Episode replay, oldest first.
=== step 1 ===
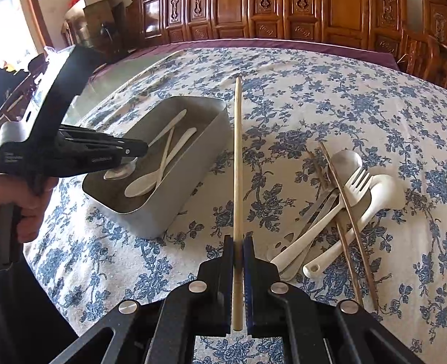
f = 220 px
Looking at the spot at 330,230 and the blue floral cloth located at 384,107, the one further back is the blue floral cloth located at 384,107.
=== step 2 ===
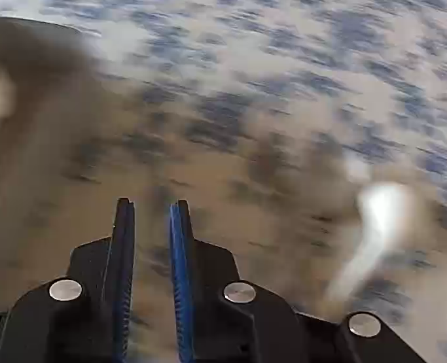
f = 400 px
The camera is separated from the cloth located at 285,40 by 364 millimeters.
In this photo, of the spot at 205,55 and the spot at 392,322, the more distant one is the spot at 205,55.
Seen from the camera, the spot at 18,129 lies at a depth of 270 millimeters.
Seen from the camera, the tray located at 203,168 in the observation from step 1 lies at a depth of 279 millimeters.
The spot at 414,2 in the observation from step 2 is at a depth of 446 millimeters.
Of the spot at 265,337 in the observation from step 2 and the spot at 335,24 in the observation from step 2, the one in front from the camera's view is the spot at 265,337 in the observation from step 2.
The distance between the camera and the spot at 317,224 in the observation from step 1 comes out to 202 millimeters.
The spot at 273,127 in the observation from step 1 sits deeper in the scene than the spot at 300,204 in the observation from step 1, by 97 millimeters.
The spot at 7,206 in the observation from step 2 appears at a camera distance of 193 millimeters.
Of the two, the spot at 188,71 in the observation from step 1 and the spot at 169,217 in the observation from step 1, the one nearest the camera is the spot at 169,217 in the observation from step 1.
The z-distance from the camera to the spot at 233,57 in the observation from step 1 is 586 millimeters.
